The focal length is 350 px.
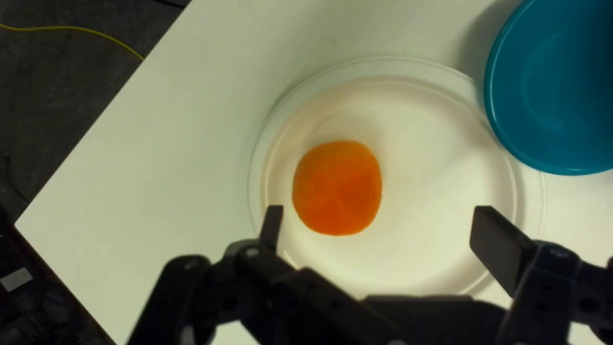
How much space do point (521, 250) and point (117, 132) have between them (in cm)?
28.0

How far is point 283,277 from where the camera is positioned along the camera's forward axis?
0.315 feet

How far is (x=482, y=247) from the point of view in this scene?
0.489 ft

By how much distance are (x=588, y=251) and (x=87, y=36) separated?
1.463 meters

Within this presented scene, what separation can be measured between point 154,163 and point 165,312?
211 millimetres

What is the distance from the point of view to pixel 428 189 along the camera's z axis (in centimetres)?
22.1

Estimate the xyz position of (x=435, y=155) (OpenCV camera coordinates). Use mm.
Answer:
(77, -11, 214)

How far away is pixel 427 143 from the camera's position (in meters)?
0.213

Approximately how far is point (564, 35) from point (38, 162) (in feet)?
5.822

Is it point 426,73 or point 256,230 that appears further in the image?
point 256,230

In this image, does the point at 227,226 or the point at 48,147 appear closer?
the point at 227,226

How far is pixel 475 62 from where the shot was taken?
0.645ft

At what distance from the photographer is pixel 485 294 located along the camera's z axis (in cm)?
21.8

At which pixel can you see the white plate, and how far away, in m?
(445, 191), 0.219 m

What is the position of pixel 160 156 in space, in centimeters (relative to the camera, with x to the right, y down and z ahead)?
(-11.5, -1.3, 27.4)

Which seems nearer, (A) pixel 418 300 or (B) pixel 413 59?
(A) pixel 418 300

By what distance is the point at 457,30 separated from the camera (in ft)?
0.638

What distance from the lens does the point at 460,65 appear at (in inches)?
7.84
